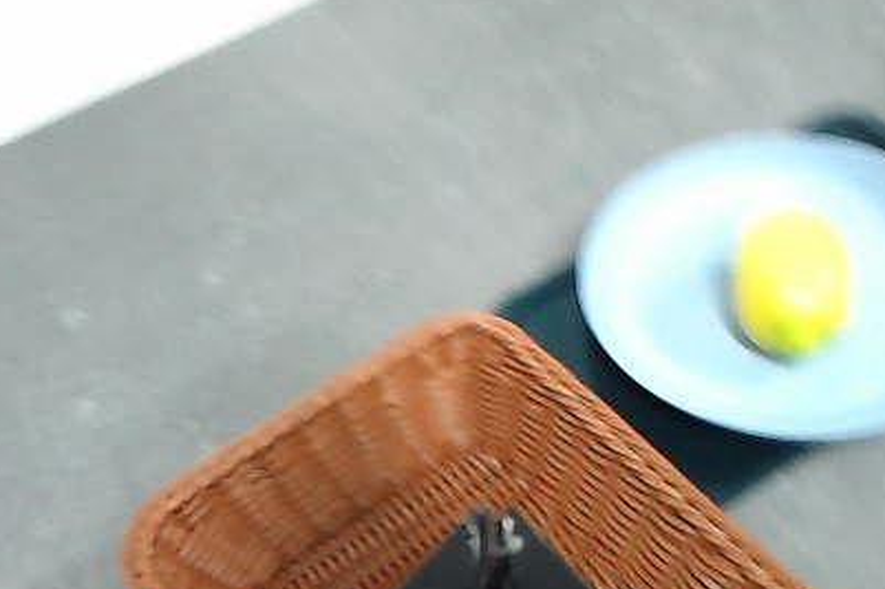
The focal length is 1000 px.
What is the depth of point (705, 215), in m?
0.558
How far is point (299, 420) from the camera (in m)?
0.438
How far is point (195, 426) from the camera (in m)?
0.521
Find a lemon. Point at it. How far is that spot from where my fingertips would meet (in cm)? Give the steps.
Where the fingertips would meet: pixel (492, 543), depth: about 13.3 cm
Lemon: pixel (793, 261), depth: about 46.6 cm
Ahead = object depth - fingertip depth = 46.6 - 13.3 = 33.3 cm
Right of the fingertips: about 13.9 cm
Down from the fingertips: about -6.4 cm
Distance = sqrt(ahead^2 + right^2 + down^2) = sqrt(33.3^2 + 13.9^2 + (-6.4)^2) = 36.6 cm
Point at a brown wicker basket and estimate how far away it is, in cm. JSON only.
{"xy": [263, 554], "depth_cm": 44.7}
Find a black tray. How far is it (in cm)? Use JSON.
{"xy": [724, 459], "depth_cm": 46.5}
